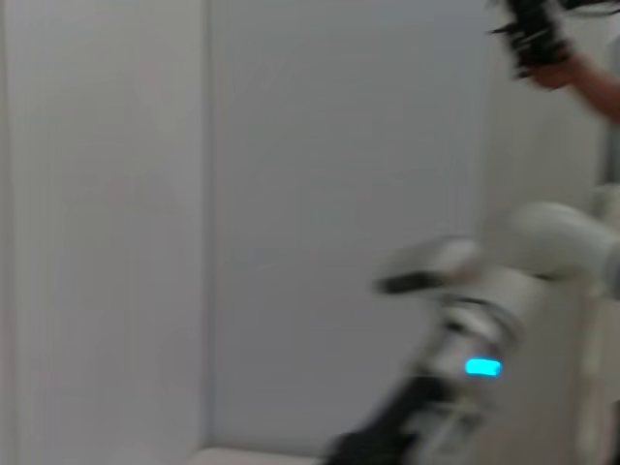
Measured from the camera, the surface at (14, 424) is 50.8 centimeters away.
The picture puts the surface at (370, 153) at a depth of 79.3 centimeters.
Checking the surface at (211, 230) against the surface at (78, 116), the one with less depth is the surface at (78, 116).
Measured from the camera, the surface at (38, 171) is 51.3 centimeters away.
